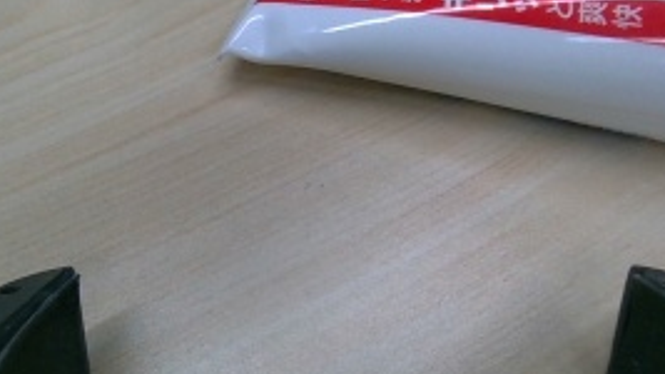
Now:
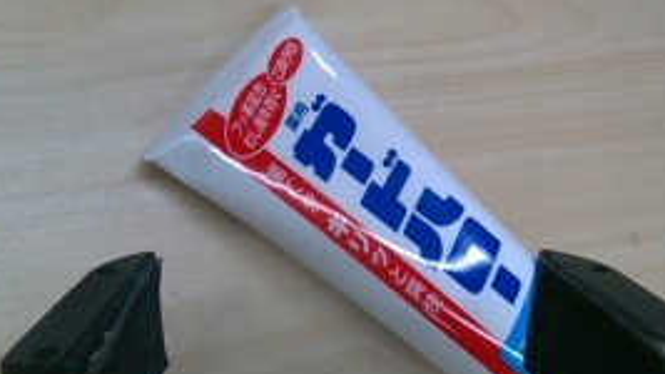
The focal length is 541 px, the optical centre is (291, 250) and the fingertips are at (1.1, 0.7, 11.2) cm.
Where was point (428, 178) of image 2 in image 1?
out of view
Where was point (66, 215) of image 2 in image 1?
[161, 149]
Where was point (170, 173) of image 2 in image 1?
[249, 57]
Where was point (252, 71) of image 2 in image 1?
out of view
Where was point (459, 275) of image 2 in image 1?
out of view
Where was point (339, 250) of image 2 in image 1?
[471, 24]
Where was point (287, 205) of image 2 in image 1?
[386, 11]
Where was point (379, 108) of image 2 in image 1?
out of view
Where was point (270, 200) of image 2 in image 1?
[365, 18]
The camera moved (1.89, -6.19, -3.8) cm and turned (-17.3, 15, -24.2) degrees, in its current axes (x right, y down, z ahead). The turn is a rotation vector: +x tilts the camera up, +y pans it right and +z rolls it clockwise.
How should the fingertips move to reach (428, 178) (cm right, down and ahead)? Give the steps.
Same point in image 1: out of view, so can't triangulate
Depth by eye ≈ 14.4 cm
Right of the camera = (x - centre x) · depth / focal length = (428 - 291) · 14.4 / 541 = 3.6 cm
Down from the camera = (y - centre y) · depth / focal length = (178 - 250) · 14.4 / 541 = -1.9 cm
From the fingertips = (right, down, depth) - fingertips = (3.6, -1.9, 14.4) - (1.1, 0.7, 11.2) = (2.5, -2.6, 3.2) cm
Is that point where the fingertips would close? no
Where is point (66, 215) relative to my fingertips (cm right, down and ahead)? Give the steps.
Same point in image 1: (161, 149)
Lens distortion: small
Corrected for the turn = (161, 149) rotated by (17.3, -15, 24.2) degrees = (79, -145)
Shift in y = -145 - 215 = -360 px
Pixels from centre = -145 - 250 = -395 px
Depth = (focal length · move down - pixels from centre · move ahead) / shift = (541 · (-6.19) - (-395) · (-3.8)) / (-360) = (-3348.79 - 1501) / (-360) = -4849.79 / (-360) = 13.5 cm
Right of the camera = (x - centre x) · depth / focal length = (66 - 291) · 13.5 / 541 = -5.6 cm
Down from the camera = (y - centre y) · depth / focal length = (215 - 250) · 13.5 / 541 = -0.9 cm
From the fingertips = (right, down, depth) - fingertips = (-5.6, -0.9, 13.5) - (1.1, 0.7, 11.2) = (-6.7, -1.6, 2.3) cm
Is that point where the fingertips would close? no
